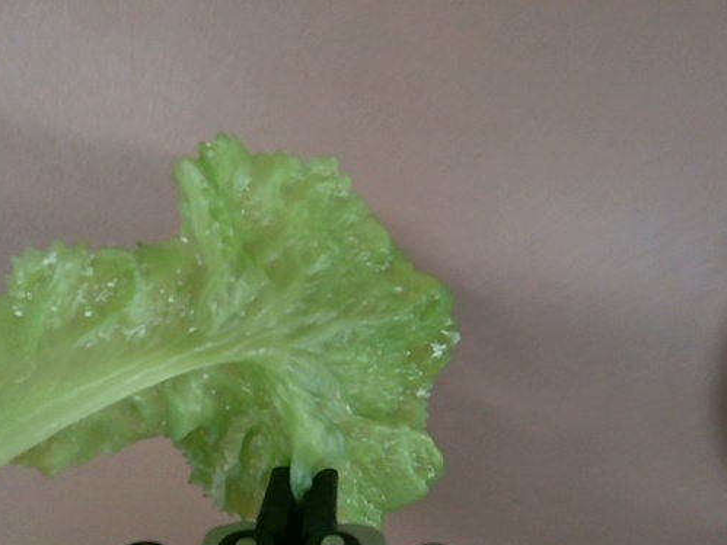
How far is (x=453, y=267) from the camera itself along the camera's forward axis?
0.279 m

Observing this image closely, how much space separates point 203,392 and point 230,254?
0.036m

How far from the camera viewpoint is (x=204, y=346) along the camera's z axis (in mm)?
133

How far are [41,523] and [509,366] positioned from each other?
0.250 metres

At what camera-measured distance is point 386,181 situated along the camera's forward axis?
10.58 inches

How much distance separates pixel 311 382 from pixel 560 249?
0.605 ft

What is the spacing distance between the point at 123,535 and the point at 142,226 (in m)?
0.157

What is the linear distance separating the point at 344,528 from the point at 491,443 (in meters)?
0.182

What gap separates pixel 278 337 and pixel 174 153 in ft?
0.494

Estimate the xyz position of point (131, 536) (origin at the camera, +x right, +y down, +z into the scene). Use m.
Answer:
(-0.118, 0.135, 0.274)

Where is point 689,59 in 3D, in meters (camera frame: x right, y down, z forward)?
(0.154, -0.100, 0.279)

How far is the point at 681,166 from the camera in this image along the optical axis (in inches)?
11.27

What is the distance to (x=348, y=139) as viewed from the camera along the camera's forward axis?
0.264 m

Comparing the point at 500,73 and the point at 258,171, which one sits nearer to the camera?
the point at 258,171

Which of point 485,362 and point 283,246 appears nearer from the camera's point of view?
point 283,246

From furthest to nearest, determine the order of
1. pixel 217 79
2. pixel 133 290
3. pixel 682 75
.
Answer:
pixel 682 75 → pixel 217 79 → pixel 133 290

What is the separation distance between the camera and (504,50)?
0.268 meters

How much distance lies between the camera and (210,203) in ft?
0.454

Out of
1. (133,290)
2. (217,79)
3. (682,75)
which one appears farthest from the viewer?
(682,75)

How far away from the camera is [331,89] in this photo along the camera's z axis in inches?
10.24

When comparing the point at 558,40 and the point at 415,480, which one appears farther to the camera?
the point at 558,40

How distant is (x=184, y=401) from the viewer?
14.0cm

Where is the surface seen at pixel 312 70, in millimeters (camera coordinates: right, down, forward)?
(-23, -90, 258)
